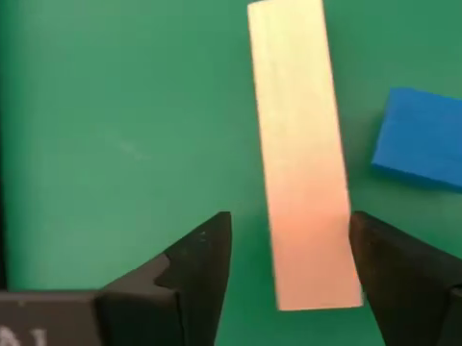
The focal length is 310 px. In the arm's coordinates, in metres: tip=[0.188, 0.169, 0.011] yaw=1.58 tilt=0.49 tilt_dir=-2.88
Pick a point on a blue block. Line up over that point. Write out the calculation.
Blue block: pixel (444, 133)
Spot straight below the gripper: (291, 229)
Error right in the image ≈ 0.054 m
Error up in the image ≈ 0.034 m
Image right, in the arm's axes = (cos(yaw), sin(yaw)) = (cos(1.58), sin(1.58)) = (-0.009, 1.000)
Image up, in the arm's axes = (-sin(yaw), cos(yaw)) = (-1.000, -0.009)
Move = error right × image right + error up × image up = 0.054 × (-0.009, 1.000) + 0.034 × (-1.000, -0.009) = (-0.034, 0.054) m
Target = tip + move = (0.188, 0.169) + (-0.034, 0.054) = (0.154, 0.223) m
Distance to move = √((-0.034)² + 0.054²) = 0.064 m
Lined up already (within 0.02 m)? 0.064 ≥ 0.02, so no
